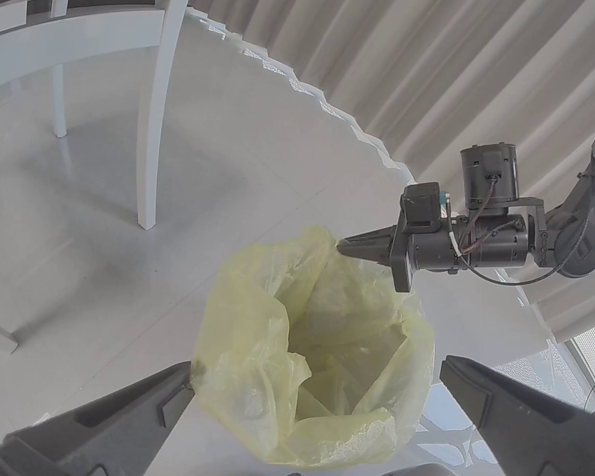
How much further away from here is the spot at (332, 125) than the spot at (485, 234)?
roughly 94.1 cm
Determine whether the spot at (362, 211) is positioned farther from the camera than the spot at (360, 158). True or false?
false
Compute the depth of the spot at (115, 221) in camera coordinates.
roughly 45.6 cm
The spot at (438, 294): more than 200 cm from the lens or not? True or false?
false
